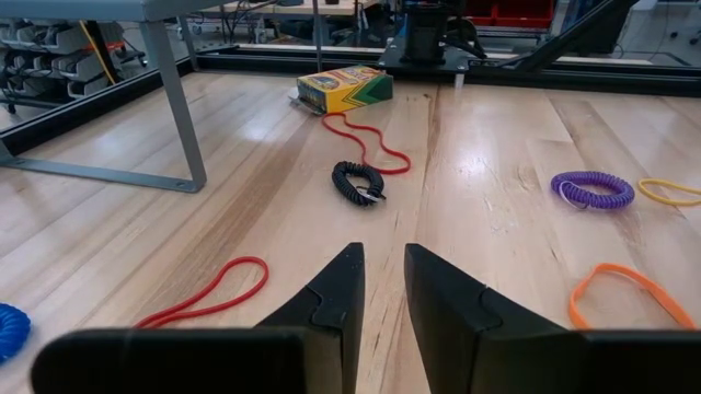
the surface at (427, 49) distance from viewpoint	487 millimetres
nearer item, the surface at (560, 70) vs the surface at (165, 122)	the surface at (165, 122)
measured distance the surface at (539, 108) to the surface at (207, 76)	472 millimetres
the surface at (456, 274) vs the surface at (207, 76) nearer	the surface at (456, 274)
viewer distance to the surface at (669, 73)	461 millimetres
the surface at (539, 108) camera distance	419 millimetres
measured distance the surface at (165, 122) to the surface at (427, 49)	349 millimetres
